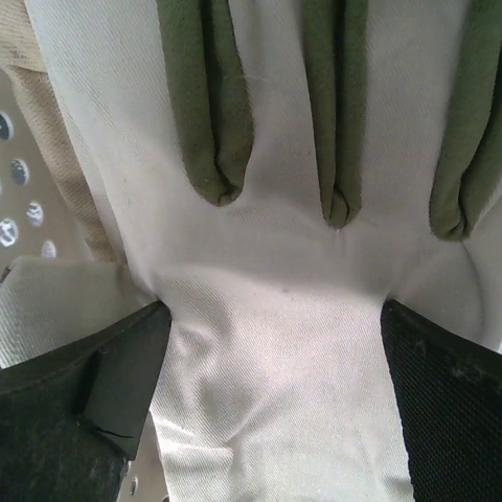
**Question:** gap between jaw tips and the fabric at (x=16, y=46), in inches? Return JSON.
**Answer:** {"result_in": 4.4}

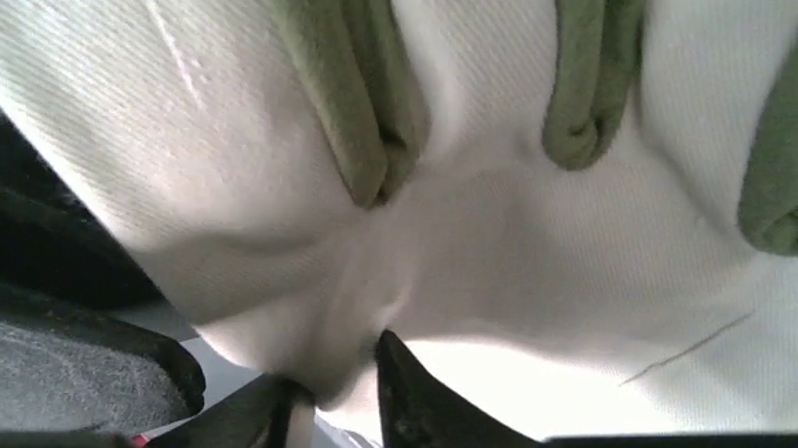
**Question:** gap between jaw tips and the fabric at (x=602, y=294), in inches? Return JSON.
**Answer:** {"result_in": 2.8}

